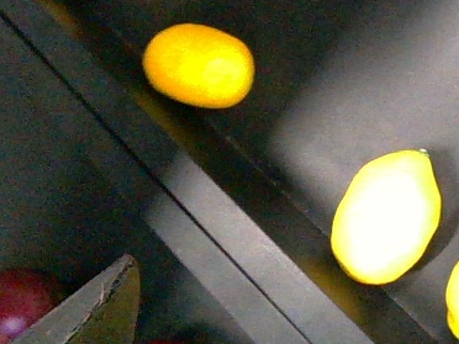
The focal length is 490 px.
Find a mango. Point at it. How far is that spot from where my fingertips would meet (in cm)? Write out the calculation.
Where the fingertips would meet: pixel (338, 278), depth ≈ 10.0 cm
Mango: pixel (199, 65), depth ≈ 32.4 cm
Forward = object depth - fingertip depth = 32.4 - 10.0 = 22.4 cm
Right of the fingertips ≈ -7.4 cm
Down from the fingertips ≈ -9.0 cm
Straight-line distance = √(forward² + right² + down²) = √(22.4² + (-7.4)² + (-9.0)²) = 25.2 cm
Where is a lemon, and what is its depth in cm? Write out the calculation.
Position in the image: (385, 216)
Opposite edges: (353, 279), (424, 150)
Apparent size = √((424 - 353)² + (279 - 150)²) = 147 px
Physical size ≈ 8.5 cm
Distance from the camera = focal length · physical size / apparent size = 490 · 8.5 / 147 = 28.3 cm
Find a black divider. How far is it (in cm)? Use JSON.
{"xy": [238, 237], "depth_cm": 28.1}
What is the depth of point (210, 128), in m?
0.360
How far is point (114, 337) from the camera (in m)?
0.087
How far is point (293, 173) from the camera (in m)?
0.341
